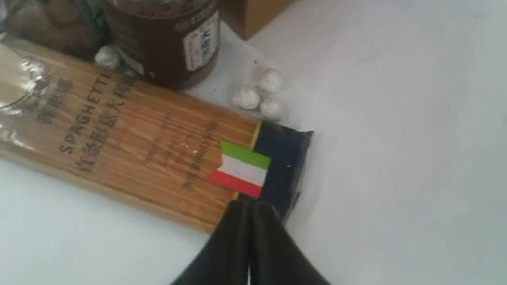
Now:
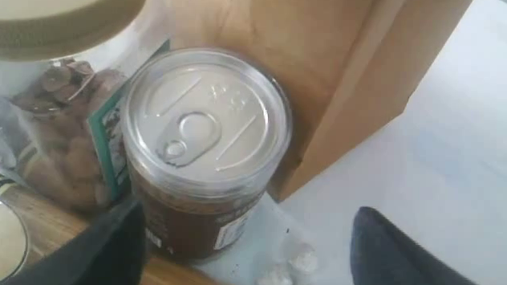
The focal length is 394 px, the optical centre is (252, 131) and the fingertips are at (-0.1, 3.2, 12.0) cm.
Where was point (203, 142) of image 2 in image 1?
out of view
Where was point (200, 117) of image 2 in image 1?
out of view
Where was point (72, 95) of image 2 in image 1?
out of view
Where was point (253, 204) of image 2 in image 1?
[206, 14]
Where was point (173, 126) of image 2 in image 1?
out of view
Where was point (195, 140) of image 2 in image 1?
out of view
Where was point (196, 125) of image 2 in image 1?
out of view
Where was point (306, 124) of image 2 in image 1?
out of view
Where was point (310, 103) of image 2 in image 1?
out of view
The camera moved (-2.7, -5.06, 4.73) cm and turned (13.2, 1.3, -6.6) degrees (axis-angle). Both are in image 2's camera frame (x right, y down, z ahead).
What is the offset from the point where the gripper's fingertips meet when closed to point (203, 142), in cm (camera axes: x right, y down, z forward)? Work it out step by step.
Match in image 1: out of view, so can't triangulate
Depth by eye ≈ 15.6 cm
Right of the camera = (x - centre x) × depth / focal length = (203 - 252) × 15.6 / 394 = -1.9 cm
Down from the camera = (y - centre y) × depth / focal length = (142 - 131) × 15.6 / 394 = 0.4 cm
From the fingertips = (right, down, depth) - fingertips = (-1.9, 0.4, 15.6) - (-0.1, 3.2, 12.0) = (-1.8, -2.8, 3.6) cm
Between the fingers? no
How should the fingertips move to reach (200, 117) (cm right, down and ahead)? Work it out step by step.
Match in image 1: out of view, so can't triangulate
Depth by eye ≈ 16.2 cm
Right of the camera = (x - centre x) × depth / focal length = (200 - 252) × 16.2 / 394 = -2.1 cm
Down from the camera = (y - centre y) × depth / focal length = (117 - 131) × 16.2 / 394 = -0.6 cm
From the fingertips = (right, down, depth) - fingertips = (-2.1, -0.6, 16.2) - (-0.1, 3.2, 12.0) = (-2.0, -3.8, 4.2) cm
Between the fingers? no
